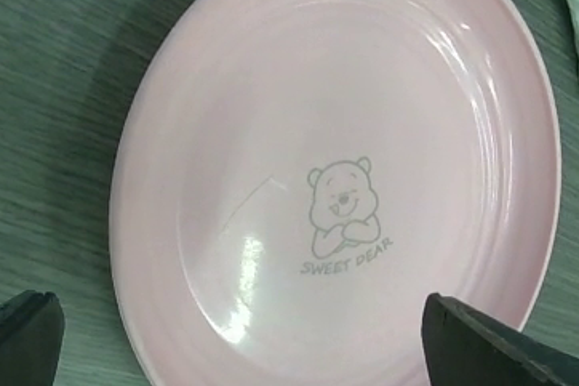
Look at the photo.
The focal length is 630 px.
Estimate how much forward motion is left before the fingertips draw level with the pink plate seen at (339, 154).
=> 94 millimeters
How far does the pink plate seen at (339, 154) sit to either side of the jaws?
=> 37 millimeters to the right
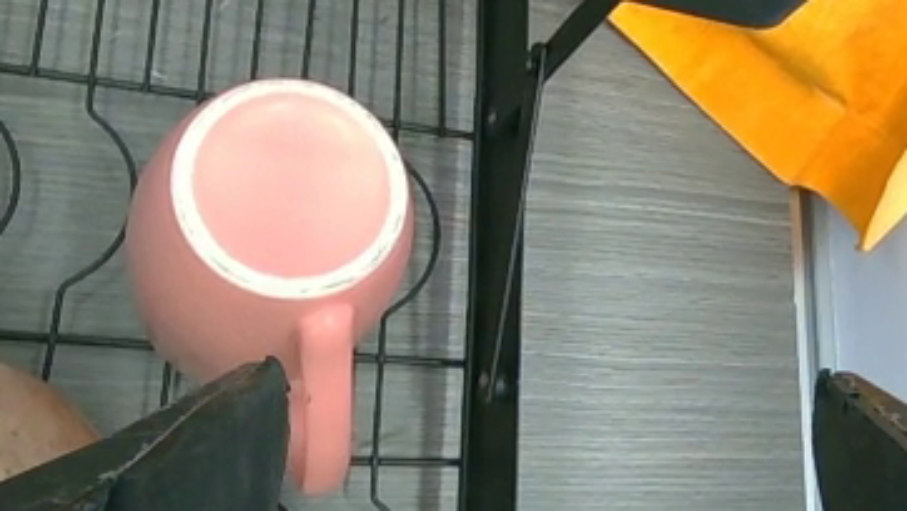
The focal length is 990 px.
Estimate how much forward motion is left before the fingertips draw level with the pink mug seen at (269, 221).
=> 81 millimeters
How far does the dish rack seen at (1, 6) sit to either side of the jaws?
=> 196 millimeters to the left
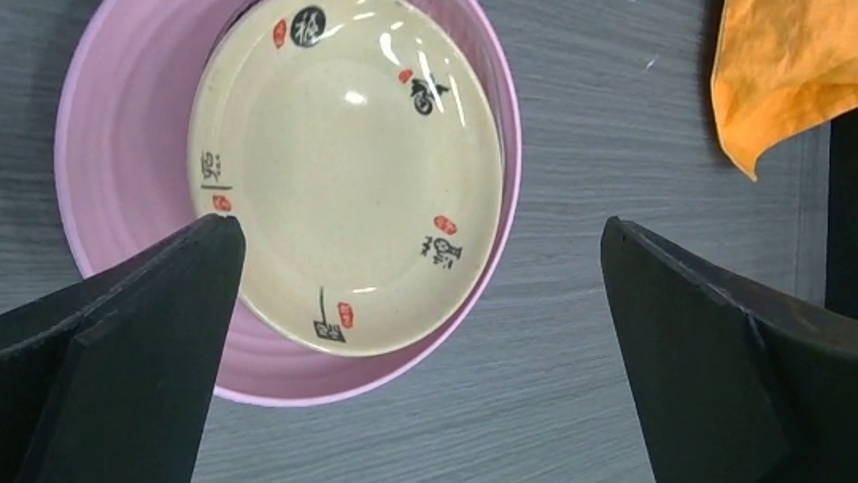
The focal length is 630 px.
Estimate how much forward motion is left before the fingertips draw level with the pink plate seen at (148, 43).
=> 90 millimeters
How far does the tan plate seen at (342, 135) sit to either side of the jaws?
=> 35 millimeters to the left
